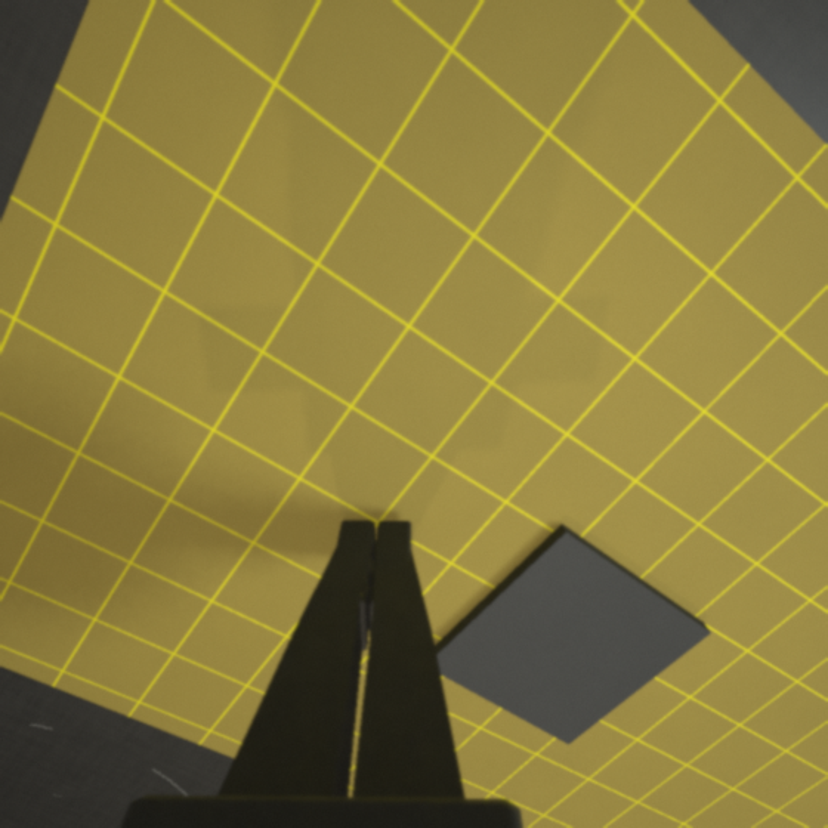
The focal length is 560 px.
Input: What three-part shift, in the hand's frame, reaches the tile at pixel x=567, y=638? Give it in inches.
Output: Right 2.2in; down 1.4in; forward 0.0in.
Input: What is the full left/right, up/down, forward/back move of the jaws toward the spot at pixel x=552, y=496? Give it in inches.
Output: Right 1.8in; up 0.5in; forward 0.2in.
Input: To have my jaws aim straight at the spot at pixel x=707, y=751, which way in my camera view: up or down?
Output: Down.
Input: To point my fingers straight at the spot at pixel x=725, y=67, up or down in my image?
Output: Up.
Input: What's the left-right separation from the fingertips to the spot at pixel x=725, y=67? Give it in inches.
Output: Right 2.8in.
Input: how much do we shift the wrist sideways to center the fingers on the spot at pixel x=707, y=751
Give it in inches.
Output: Right 4.4in.
